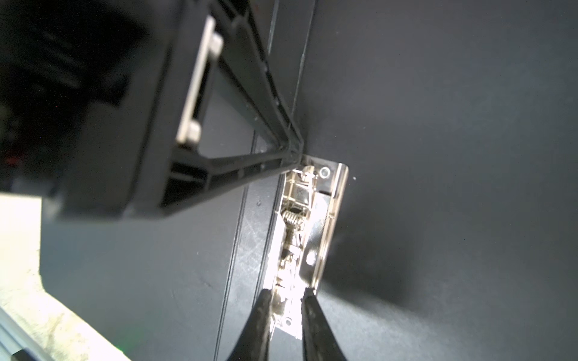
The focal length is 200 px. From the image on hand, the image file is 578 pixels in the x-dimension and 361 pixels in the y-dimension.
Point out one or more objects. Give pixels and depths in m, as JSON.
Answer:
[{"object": "metal clip", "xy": [308, 225], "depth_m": 0.118}]

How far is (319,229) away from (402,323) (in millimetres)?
63

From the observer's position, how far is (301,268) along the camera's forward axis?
0.121 meters

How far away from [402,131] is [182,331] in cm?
20.9

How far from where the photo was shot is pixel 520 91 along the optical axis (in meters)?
0.080

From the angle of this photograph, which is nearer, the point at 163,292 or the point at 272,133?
the point at 272,133

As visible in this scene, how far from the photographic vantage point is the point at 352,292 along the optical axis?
115mm

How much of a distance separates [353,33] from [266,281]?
13.9 cm

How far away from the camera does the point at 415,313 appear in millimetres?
105

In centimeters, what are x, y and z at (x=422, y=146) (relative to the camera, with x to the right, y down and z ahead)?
(6.3, -1.4, 9.4)

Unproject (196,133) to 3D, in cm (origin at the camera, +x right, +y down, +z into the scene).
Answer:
(-2.1, -1.0, 4.8)

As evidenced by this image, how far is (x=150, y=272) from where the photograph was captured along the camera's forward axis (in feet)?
0.553

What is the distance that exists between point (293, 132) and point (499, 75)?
87mm

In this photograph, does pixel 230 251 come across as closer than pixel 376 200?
No

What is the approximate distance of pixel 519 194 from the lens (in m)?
0.084

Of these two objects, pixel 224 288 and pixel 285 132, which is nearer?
pixel 285 132

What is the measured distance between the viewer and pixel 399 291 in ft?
0.350

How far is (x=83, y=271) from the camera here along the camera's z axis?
0.204m
